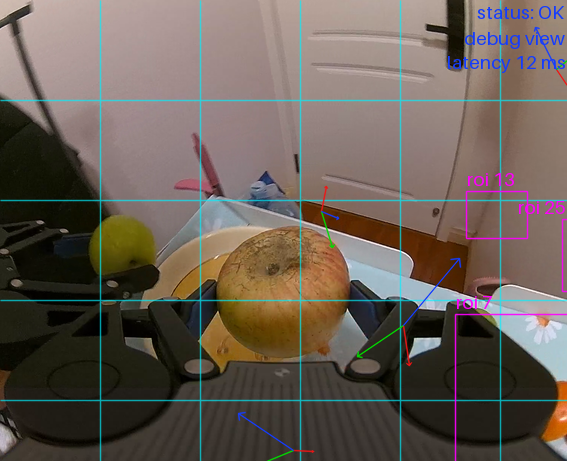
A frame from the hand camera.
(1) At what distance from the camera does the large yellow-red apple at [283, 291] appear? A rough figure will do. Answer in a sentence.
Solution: Along the camera's viewing axis, the large yellow-red apple at [283, 291] is 110 millimetres out.
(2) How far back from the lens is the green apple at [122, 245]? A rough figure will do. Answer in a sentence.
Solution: The estimated depth of the green apple at [122, 245] from the camera is 168 millimetres.
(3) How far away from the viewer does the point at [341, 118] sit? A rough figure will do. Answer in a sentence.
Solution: From the viewpoint of this photo, the point at [341, 118] is 1128 millimetres away.
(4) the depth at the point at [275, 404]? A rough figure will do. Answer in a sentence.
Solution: The distance between the lens and the point at [275, 404] is 47 millimetres.
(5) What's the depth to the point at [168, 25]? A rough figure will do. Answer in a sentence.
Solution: The distance from the camera to the point at [168, 25] is 627 millimetres.
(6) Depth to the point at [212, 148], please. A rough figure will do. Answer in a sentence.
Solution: The estimated depth of the point at [212, 148] from the camera is 981 millimetres.
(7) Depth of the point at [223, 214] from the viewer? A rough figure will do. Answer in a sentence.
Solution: From the viewpoint of this photo, the point at [223, 214] is 376 millimetres away.
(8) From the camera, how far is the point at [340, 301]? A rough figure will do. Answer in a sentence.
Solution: The camera sees the point at [340, 301] at a depth of 117 millimetres.
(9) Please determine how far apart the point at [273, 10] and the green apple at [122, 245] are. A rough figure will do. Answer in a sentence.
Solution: Going straight from the point at [273, 10] to the green apple at [122, 245] covers 1162 millimetres.
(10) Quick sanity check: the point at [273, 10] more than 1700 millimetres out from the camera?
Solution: Nope.
